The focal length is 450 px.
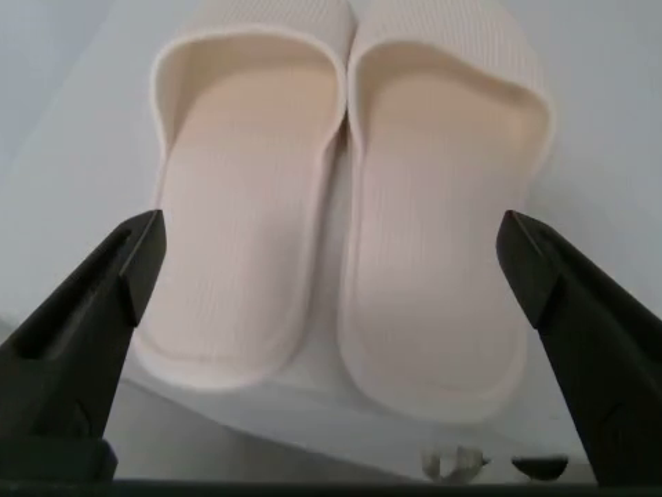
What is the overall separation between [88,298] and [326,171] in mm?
150

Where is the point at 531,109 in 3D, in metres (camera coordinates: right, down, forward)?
(0.108, -0.075, 0.249)

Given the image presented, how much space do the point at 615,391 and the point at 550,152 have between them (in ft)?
0.61

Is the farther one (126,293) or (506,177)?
(506,177)

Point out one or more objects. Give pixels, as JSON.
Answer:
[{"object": "cream slippers", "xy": [265, 207]}]

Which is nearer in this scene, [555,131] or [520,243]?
[520,243]

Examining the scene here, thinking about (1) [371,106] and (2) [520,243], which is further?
(1) [371,106]

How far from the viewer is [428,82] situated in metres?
0.26

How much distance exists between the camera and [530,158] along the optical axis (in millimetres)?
235

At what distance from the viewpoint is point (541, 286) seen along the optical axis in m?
0.10

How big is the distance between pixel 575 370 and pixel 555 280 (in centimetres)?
1.9

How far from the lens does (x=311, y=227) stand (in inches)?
8.16

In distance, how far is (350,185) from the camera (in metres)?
0.22

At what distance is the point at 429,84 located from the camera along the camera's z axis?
262 mm

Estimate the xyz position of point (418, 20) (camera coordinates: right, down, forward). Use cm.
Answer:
(5.0, -13.1, 25.9)

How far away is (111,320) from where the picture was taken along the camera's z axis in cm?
9.0

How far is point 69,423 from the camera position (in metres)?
0.07
